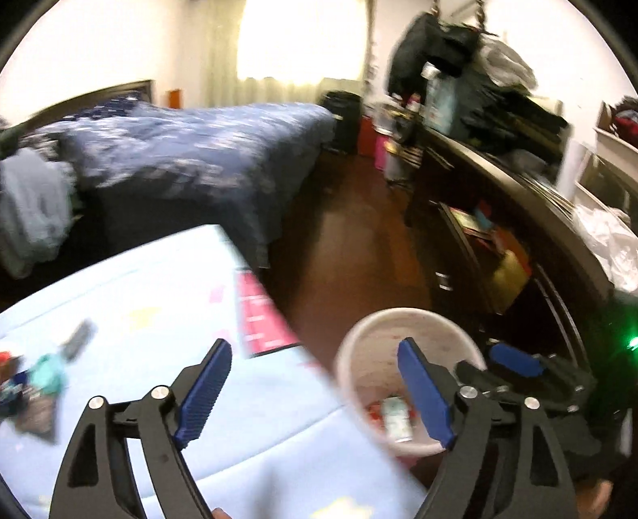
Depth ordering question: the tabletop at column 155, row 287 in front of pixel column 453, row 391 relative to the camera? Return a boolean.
False
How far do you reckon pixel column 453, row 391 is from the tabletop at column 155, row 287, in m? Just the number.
0.297
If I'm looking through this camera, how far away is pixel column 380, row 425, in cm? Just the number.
37.9
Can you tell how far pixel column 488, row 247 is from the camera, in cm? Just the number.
68.3
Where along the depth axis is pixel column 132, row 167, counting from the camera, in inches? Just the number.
19.4
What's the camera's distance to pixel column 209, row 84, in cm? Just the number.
245.1
